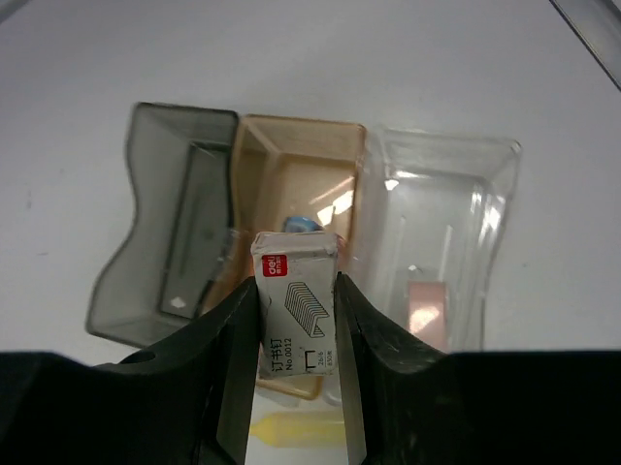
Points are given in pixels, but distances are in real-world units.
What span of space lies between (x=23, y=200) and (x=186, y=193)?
17.4 cm

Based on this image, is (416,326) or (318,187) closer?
(416,326)

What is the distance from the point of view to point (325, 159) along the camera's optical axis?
0.945ft

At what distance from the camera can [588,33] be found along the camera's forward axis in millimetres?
257

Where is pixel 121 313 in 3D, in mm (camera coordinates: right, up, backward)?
(-139, -57, -278)

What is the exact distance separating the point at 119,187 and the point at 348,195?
202 mm

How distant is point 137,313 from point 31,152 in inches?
7.99

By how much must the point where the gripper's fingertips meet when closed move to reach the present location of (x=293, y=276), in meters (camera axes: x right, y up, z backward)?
(-0.001, 0.005, 0.017)

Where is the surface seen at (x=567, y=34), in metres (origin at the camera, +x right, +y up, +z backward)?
(0.173, 0.137, -0.257)

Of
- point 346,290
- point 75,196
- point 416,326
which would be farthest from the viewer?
point 75,196

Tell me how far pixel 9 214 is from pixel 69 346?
143 mm

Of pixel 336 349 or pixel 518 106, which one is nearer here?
pixel 336 349

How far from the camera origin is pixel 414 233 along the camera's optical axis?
10.61 inches

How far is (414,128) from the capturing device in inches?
10.87

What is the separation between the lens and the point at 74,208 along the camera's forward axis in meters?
0.343

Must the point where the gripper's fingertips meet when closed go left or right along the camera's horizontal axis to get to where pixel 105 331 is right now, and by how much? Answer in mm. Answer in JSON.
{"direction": "left", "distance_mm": 132}

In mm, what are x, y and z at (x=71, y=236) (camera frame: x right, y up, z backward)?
(-216, -1, -340)

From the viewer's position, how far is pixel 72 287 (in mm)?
335

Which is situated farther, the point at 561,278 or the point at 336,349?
the point at 561,278

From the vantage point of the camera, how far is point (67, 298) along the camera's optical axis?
1.099 ft

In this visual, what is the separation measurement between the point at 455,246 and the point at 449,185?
4.3 centimetres

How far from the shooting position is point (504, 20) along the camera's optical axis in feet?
0.879

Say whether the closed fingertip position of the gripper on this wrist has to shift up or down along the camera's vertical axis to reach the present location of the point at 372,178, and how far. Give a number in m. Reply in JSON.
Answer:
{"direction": "up", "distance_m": 0.059}

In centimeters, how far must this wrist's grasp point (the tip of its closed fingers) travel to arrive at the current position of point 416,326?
11.5

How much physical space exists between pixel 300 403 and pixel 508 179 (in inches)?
8.39

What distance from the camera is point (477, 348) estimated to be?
0.253 meters

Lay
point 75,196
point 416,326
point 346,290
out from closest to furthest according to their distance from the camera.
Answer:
1. point 346,290
2. point 416,326
3. point 75,196
